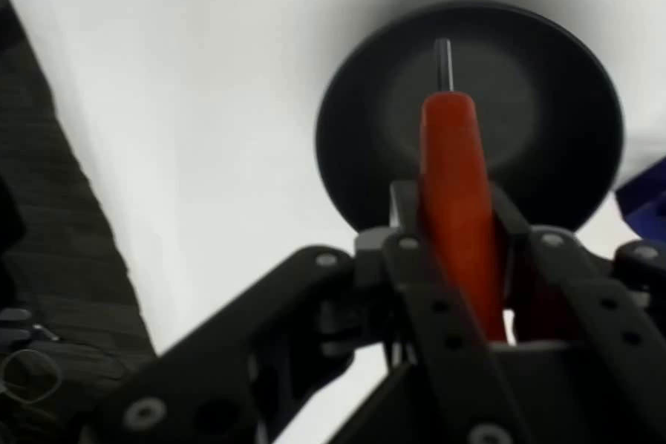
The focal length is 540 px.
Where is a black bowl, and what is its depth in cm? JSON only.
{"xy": [576, 122], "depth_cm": 32.3}
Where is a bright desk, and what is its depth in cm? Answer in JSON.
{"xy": [223, 108], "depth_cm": 40.6}
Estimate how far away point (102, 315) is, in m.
1.892
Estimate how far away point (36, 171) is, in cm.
160.3
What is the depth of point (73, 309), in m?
1.903
